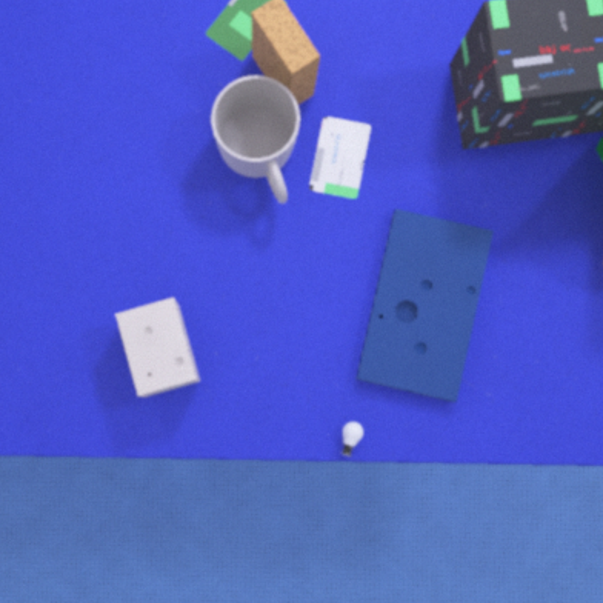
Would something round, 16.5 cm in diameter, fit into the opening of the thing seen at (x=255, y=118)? No
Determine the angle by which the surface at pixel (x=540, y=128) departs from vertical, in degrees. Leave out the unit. 0
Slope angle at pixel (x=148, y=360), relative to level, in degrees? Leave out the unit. 0
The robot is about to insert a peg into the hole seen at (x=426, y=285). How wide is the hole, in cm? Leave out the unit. 1.3
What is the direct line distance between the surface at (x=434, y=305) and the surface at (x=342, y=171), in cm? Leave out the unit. 18.1
